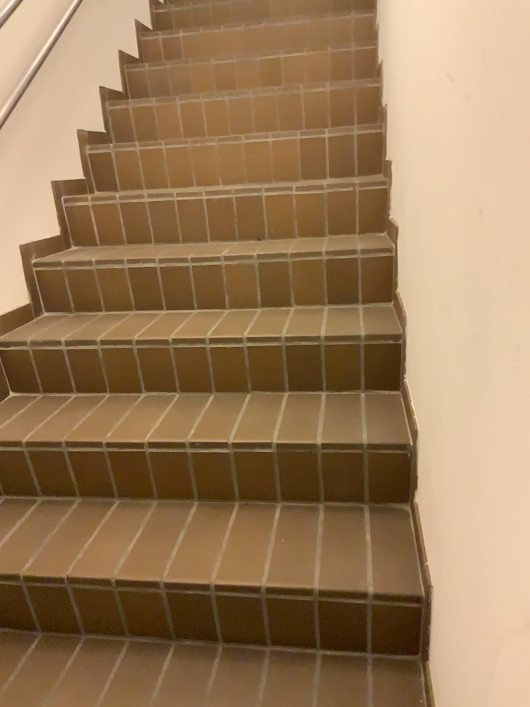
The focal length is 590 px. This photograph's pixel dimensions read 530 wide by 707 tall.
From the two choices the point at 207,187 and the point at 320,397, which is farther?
the point at 207,187

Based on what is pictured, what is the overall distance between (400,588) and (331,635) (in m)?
0.19

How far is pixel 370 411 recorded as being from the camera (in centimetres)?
151

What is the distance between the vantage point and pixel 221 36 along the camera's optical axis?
3.09m

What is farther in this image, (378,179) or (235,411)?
(378,179)

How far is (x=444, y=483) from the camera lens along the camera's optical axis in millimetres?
895

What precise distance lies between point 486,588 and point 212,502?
93cm

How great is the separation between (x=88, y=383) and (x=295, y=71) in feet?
6.00

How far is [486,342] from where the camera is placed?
0.61 m

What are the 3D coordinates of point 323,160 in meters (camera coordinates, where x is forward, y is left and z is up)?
(2.21, -0.22, 0.70)

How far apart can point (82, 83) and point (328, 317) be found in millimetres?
1470

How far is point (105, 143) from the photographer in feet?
7.93

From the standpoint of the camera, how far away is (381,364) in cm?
160

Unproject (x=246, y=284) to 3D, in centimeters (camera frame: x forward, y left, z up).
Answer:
(186, 6, 19)

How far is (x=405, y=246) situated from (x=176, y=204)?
100 centimetres

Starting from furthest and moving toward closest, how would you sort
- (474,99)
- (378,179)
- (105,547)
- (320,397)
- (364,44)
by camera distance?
(364,44), (378,179), (320,397), (105,547), (474,99)

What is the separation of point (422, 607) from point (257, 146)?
1.77 metres

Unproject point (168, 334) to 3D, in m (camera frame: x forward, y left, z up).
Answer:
(1.69, 0.27, 0.03)

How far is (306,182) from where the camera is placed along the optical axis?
210cm

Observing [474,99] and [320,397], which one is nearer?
[474,99]

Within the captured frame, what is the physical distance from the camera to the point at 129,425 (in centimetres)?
153

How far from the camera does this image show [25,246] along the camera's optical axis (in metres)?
1.90

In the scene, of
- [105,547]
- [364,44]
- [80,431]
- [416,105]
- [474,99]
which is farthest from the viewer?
[364,44]
